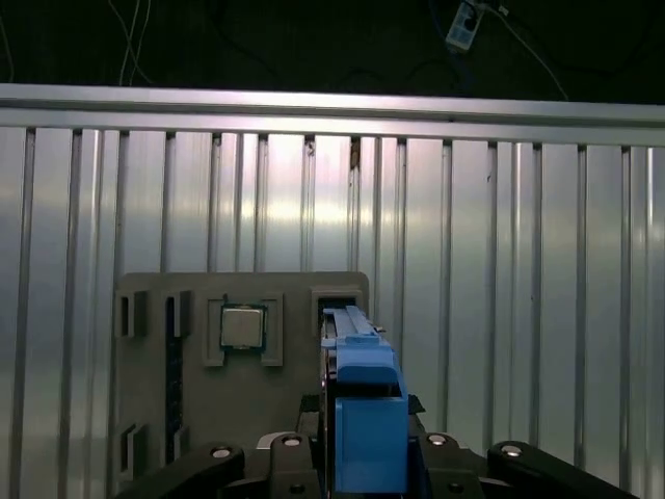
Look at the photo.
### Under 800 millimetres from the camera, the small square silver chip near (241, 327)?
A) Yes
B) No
A) Yes

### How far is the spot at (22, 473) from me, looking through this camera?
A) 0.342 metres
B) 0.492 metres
A) 0.342 metres

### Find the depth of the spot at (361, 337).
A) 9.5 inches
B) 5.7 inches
B) 5.7 inches

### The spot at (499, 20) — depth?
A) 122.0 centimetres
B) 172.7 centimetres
A) 122.0 centimetres

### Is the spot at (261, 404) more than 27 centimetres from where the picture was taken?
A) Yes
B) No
A) Yes

